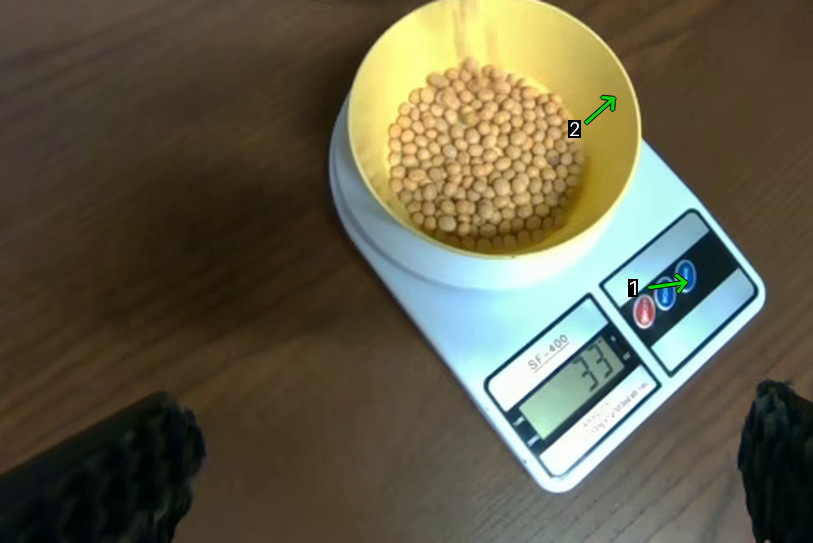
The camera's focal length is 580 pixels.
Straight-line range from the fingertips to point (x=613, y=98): 7.6 inches.
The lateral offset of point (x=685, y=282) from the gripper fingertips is 4.2 inches to the right.
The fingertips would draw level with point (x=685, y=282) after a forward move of 7.0 inches.
